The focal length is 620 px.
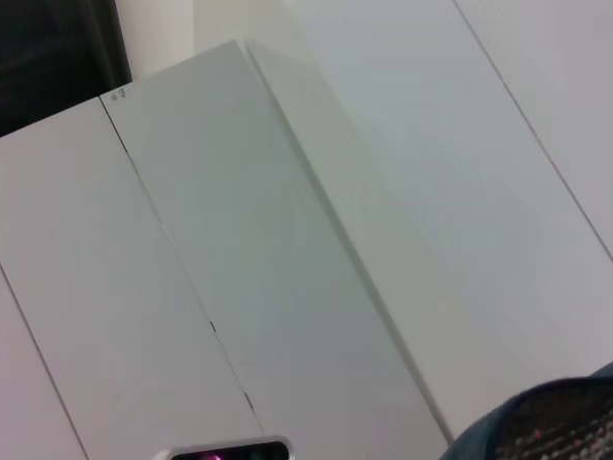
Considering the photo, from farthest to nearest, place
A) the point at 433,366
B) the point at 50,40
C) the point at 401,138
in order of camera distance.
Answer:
the point at 50,40, the point at 433,366, the point at 401,138

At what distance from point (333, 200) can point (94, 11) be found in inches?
86.69

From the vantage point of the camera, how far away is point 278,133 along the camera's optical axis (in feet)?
4.925

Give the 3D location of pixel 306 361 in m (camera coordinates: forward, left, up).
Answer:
(1.394, 0.000, -0.296)

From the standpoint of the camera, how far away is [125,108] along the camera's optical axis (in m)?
1.501

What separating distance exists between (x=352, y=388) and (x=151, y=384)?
44.2 centimetres

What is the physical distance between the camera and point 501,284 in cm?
85.2

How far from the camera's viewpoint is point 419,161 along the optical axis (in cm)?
91.3

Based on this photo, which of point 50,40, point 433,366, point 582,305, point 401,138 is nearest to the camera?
point 582,305

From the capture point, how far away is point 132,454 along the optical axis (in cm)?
133.9

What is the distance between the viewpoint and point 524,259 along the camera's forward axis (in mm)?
776

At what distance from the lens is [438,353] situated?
46.46 inches

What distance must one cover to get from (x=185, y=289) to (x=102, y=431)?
346 mm

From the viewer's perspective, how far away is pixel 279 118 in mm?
1501

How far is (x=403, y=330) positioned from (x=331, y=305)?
0.185m

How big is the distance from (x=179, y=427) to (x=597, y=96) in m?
1.103

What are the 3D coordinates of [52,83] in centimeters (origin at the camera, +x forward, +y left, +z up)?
(423.5, 170.2, 98.3)

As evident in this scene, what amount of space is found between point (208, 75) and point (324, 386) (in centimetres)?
79.3

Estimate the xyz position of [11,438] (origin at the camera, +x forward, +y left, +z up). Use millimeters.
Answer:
(1324, 619, -440)

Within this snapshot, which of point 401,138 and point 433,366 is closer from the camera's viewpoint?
point 401,138

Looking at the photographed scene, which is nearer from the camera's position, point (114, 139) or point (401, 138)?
point (401, 138)

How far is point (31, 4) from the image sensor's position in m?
3.755

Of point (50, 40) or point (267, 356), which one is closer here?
point (267, 356)
